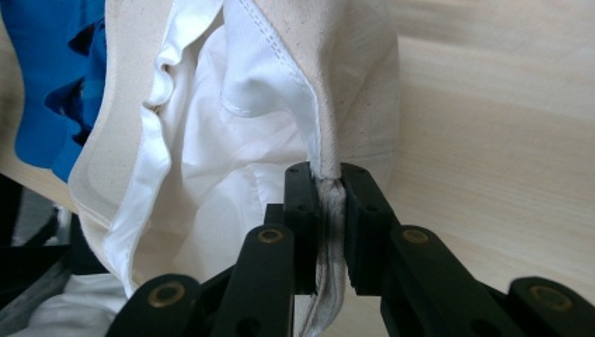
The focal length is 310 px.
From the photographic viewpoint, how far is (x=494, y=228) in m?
0.173

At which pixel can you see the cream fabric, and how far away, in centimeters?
(330, 127), 9.1 centimeters

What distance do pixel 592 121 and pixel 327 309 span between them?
0.556 ft

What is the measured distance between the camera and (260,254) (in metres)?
0.065

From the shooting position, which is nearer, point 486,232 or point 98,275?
point 486,232

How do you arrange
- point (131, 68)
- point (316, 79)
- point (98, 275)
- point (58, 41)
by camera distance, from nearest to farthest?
point (316, 79) < point (131, 68) < point (58, 41) < point (98, 275)

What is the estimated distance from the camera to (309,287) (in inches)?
3.23

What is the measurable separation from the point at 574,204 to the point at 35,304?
547mm

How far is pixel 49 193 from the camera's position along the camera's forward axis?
0.318 m

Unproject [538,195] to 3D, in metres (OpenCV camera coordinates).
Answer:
(0.131, 0.015, 0.165)

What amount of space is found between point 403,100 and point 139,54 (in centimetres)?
18.9

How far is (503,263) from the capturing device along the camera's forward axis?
172 millimetres

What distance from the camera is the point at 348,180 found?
90 millimetres

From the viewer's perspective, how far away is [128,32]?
8.72 inches

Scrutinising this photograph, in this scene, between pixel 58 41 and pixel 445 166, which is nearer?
pixel 445 166

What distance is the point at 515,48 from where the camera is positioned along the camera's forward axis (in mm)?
166

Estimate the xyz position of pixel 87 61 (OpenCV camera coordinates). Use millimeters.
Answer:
(-176, -90, 255)

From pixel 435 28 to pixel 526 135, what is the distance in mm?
79
